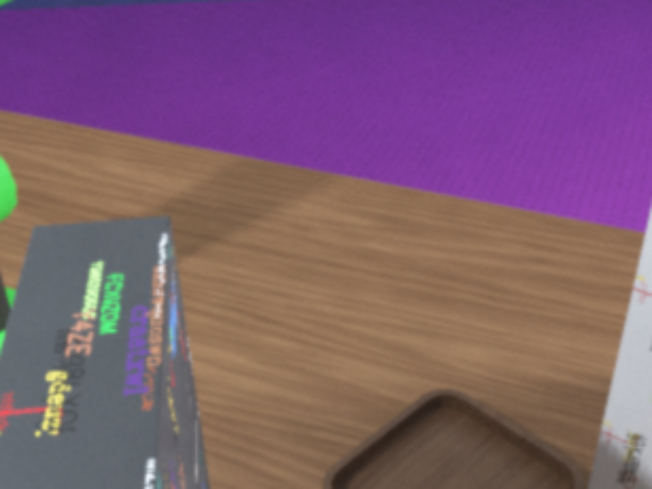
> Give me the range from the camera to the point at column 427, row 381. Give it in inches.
26.3 in
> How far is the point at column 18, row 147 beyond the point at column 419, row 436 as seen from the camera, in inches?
14.3 in
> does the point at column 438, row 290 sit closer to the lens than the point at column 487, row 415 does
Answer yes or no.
No
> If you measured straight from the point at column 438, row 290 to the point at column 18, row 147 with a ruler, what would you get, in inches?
19.9 in
